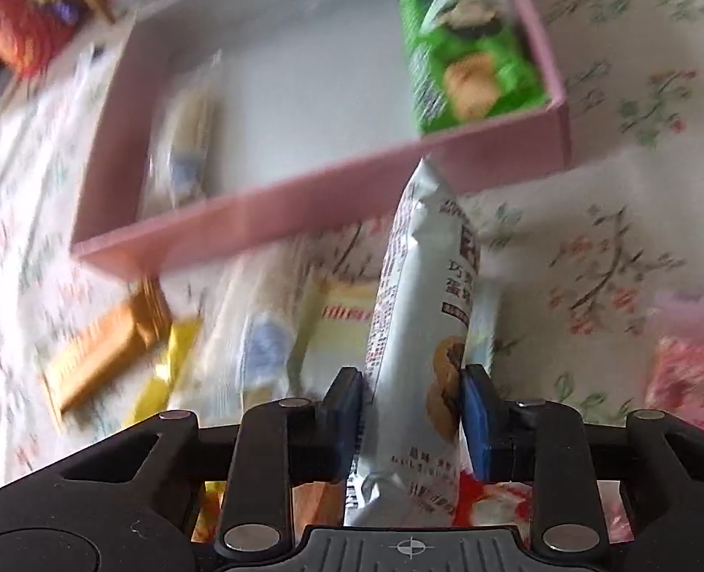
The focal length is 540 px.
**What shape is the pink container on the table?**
It is rectangular, with straight sides and square corners.

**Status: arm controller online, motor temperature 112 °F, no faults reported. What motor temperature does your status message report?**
112 °F

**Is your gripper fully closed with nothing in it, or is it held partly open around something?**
Partly open, around something

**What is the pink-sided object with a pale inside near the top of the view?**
An open box

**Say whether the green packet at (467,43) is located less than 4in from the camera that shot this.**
No.

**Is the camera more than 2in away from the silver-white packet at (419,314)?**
Yes.

